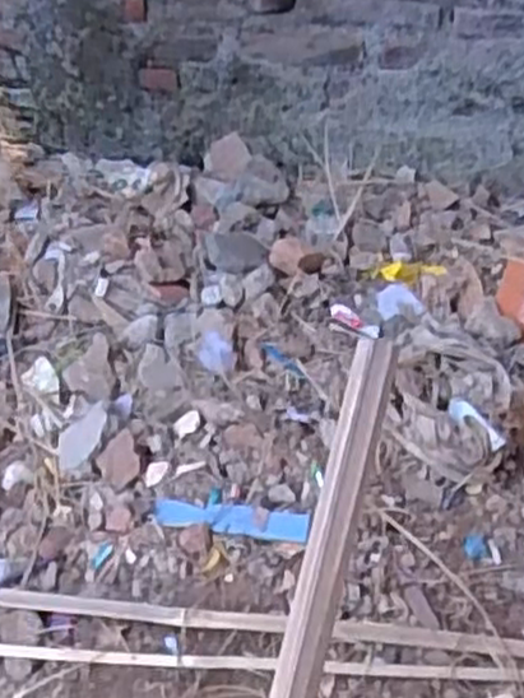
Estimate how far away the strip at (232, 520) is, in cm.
112.6
